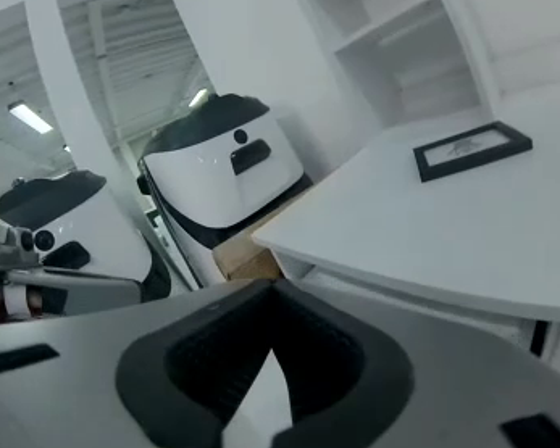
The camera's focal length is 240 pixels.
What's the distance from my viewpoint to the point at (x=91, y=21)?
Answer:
I'd estimate 128.7 cm.
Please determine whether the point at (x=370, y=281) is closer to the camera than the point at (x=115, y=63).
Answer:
Yes
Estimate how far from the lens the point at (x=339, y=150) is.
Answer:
I'd estimate 95.5 cm.
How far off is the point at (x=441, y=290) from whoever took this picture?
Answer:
Somewhere near 16.4 cm.
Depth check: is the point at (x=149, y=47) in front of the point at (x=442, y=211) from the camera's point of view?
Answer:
No
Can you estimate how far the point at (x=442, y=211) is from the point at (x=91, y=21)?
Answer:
approx 267.2 cm
